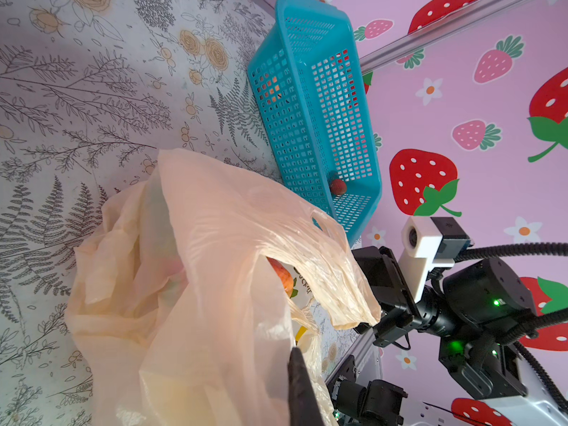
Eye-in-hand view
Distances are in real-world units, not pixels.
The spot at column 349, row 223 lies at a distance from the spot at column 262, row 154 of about 8.2 inches.
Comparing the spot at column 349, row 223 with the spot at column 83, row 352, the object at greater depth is the spot at column 349, row 223.
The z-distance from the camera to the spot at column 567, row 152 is 19.3 inches.
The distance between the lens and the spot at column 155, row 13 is 11.4 inches.
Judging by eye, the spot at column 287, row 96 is 13.7 inches from the camera.
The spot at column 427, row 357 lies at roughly 27.6 inches from the camera.
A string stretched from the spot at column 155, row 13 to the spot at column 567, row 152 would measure 30.4 inches.
